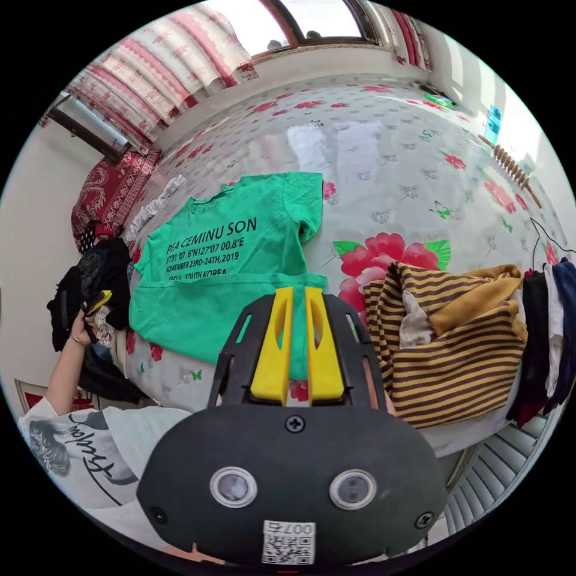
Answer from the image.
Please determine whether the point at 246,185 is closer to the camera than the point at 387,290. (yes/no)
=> no
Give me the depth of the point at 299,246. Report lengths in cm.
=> around 31cm
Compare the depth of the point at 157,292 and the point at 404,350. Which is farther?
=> the point at 157,292
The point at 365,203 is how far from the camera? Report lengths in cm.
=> around 31cm
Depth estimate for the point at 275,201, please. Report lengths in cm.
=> around 37cm
